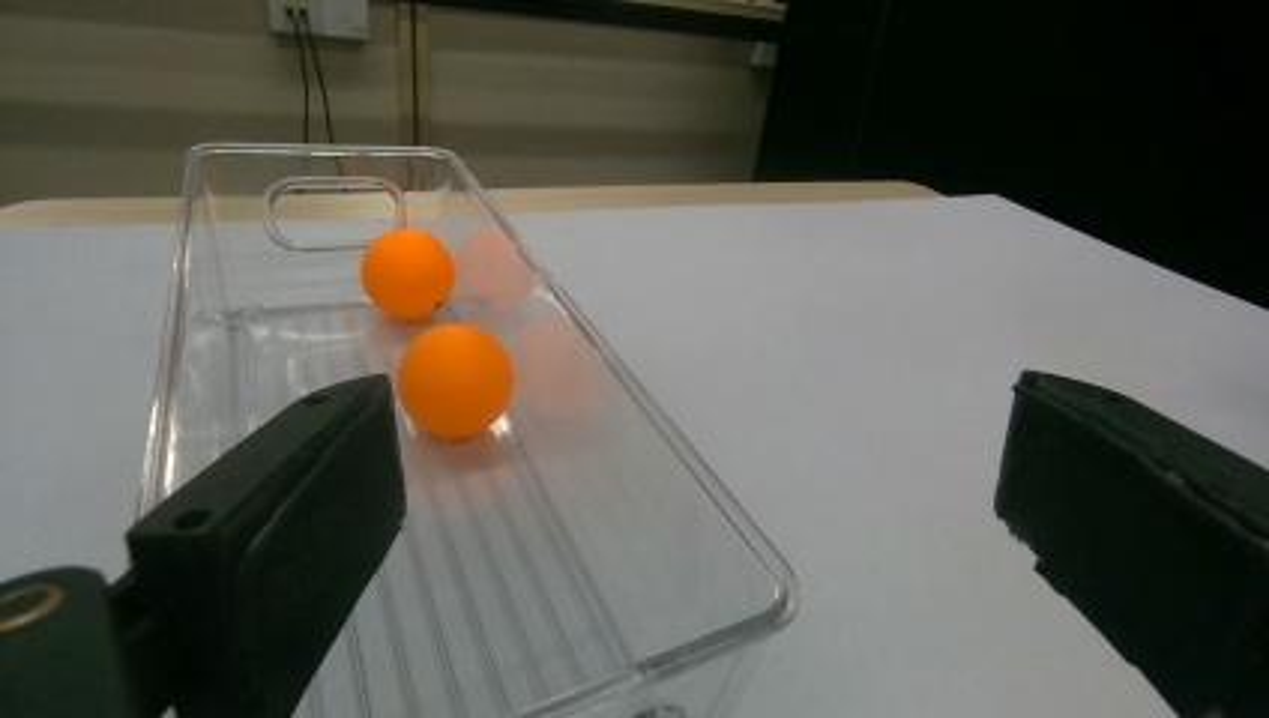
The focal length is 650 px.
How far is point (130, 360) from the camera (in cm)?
24.6
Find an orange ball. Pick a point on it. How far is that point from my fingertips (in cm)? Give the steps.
Where the fingertips would meet: at (693, 396), depth: about 11.2 cm
Orange ball: at (456, 375), depth: about 21.2 cm
Forward = object depth - fingertip depth = 21.2 - 11.2 = 10.0 cm
Right of the fingertips: about -6.8 cm
Down from the fingertips: about -0.1 cm
Distance = sqrt(forward^2 + right^2 + down^2) = sqrt(10.0^2 + (-6.8)^2 + (-0.1)^2) = 12.1 cm
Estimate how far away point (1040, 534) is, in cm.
8.1
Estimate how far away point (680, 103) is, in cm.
168.0
